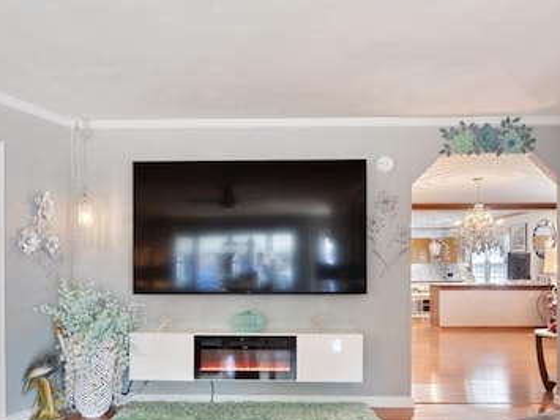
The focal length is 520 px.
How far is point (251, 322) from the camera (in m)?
4.348
